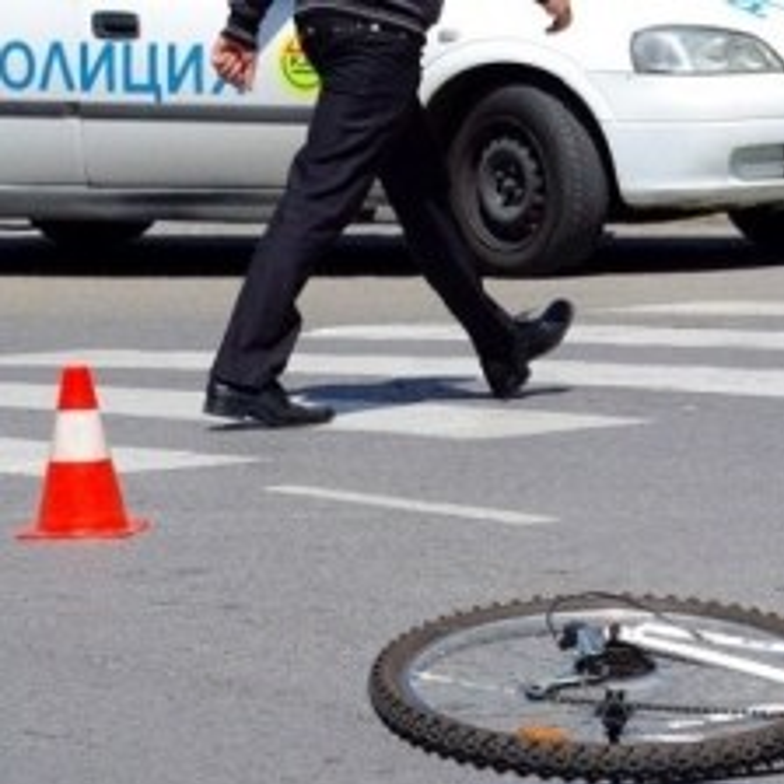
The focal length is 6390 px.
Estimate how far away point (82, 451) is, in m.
14.426
